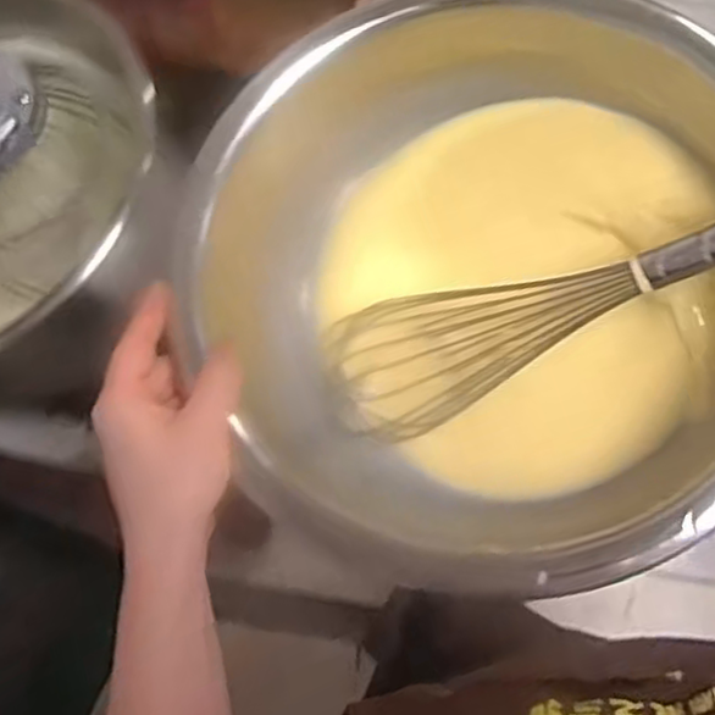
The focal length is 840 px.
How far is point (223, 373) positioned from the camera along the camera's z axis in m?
0.49

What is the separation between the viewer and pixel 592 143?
57.0cm

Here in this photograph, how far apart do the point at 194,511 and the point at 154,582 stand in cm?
3.7

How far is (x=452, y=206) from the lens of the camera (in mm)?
619

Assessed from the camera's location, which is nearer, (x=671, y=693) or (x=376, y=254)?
(x=671, y=693)

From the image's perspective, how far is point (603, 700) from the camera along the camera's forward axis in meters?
0.32

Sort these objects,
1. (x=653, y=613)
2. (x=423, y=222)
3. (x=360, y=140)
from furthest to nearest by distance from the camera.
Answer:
1. (x=653, y=613)
2. (x=360, y=140)
3. (x=423, y=222)

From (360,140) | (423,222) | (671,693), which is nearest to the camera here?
(671,693)

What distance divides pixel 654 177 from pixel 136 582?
40.0 cm

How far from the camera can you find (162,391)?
0.51m

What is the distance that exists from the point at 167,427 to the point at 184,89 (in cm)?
81.7

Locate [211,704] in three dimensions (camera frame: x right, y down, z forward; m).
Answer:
(-0.068, 0.166, 0.458)

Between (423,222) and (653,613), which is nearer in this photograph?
(423,222)

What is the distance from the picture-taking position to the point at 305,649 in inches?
53.88

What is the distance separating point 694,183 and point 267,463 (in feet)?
1.09

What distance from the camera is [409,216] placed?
625mm

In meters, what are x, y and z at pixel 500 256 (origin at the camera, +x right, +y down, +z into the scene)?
(0.106, -0.075, 0.609)

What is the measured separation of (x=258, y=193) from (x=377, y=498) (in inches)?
11.28

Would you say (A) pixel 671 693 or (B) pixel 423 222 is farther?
(B) pixel 423 222

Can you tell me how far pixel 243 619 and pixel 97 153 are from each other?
80.7cm

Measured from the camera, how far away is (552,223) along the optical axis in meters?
0.59

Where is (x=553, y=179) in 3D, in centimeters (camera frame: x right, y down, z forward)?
(14.2, -13.0, 58.7)

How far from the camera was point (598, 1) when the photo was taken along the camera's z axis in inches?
20.67
